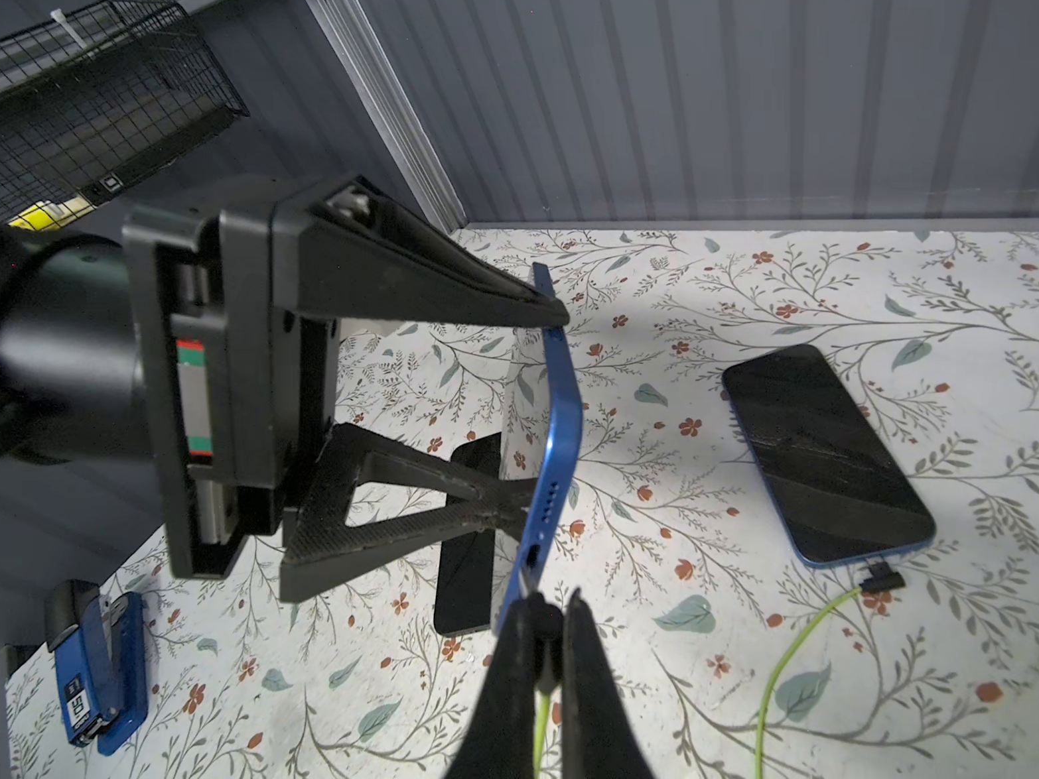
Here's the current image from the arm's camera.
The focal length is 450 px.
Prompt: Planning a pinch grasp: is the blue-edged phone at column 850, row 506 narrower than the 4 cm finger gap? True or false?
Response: False.

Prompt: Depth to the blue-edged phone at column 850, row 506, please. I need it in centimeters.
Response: 25.7 cm.

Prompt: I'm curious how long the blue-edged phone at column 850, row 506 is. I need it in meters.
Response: 0.148 m.

